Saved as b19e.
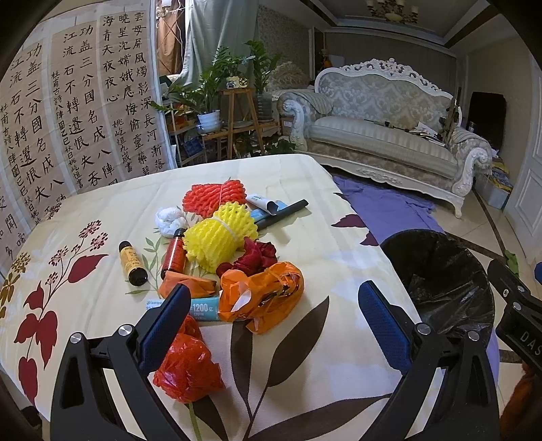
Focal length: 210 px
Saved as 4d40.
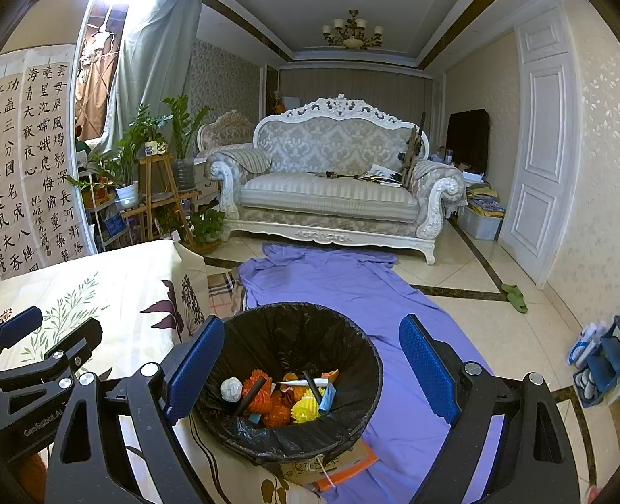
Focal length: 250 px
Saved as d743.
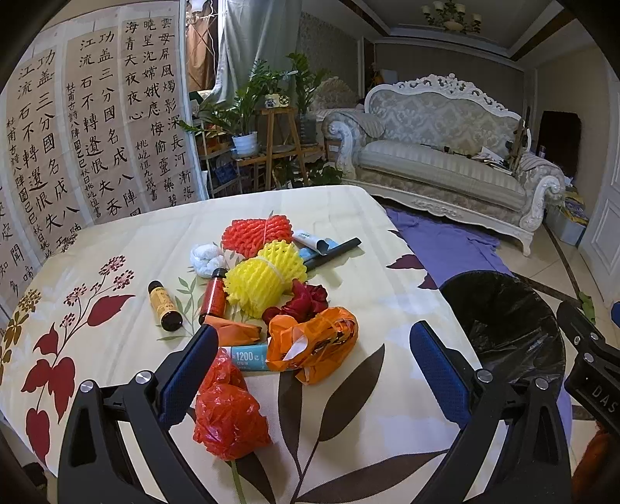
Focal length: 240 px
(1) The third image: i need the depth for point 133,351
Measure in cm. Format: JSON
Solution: {"estimate_cm": 17.3}
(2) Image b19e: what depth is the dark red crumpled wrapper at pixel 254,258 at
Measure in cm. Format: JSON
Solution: {"estimate_cm": 17.4}
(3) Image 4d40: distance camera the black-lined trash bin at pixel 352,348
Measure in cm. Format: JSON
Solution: {"estimate_cm": 37.7}
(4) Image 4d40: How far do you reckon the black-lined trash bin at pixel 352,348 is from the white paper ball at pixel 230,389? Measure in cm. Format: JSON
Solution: {"estimate_cm": 20.8}
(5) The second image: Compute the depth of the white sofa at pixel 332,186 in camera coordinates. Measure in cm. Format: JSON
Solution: {"estimate_cm": 162.3}
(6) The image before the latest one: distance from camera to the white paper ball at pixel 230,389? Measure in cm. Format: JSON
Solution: {"estimate_cm": 33.9}
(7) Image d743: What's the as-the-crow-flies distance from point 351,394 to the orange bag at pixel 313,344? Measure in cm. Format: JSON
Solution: {"estimate_cm": 5.8}
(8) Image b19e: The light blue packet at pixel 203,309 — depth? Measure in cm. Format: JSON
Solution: {"estimate_cm": 15.8}
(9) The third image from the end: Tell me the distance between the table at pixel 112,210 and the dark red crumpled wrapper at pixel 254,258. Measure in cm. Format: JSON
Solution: {"estimate_cm": 33.1}
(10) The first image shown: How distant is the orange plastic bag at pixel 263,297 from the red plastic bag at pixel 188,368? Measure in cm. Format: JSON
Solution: {"estimate_cm": 6.6}
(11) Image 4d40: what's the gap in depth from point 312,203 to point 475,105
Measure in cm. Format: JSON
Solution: {"estimate_cm": 80.9}
